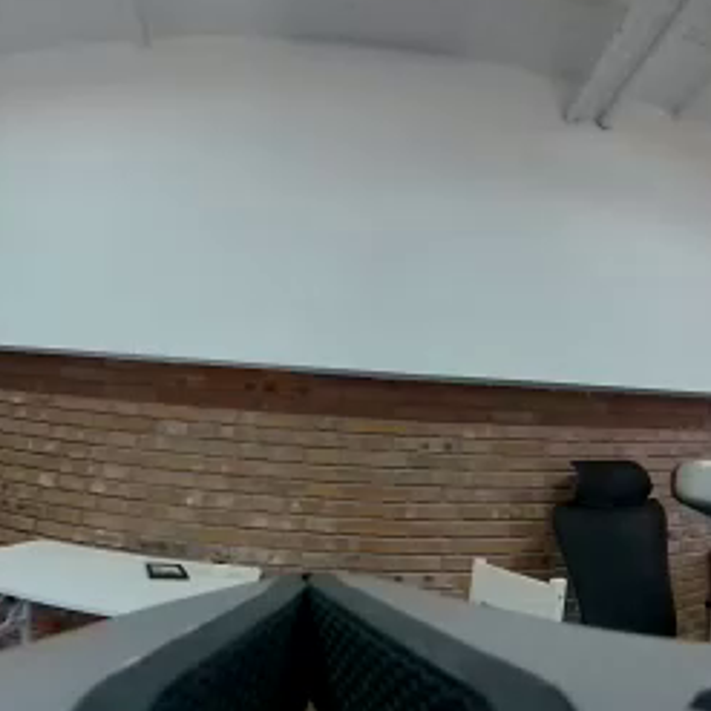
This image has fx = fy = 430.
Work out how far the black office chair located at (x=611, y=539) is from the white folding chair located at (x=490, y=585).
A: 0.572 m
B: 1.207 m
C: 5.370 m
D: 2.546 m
A: 0.572 m

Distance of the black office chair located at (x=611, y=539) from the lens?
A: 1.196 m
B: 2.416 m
A: 1.196 m

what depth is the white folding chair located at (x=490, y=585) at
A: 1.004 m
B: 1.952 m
A: 1.004 m

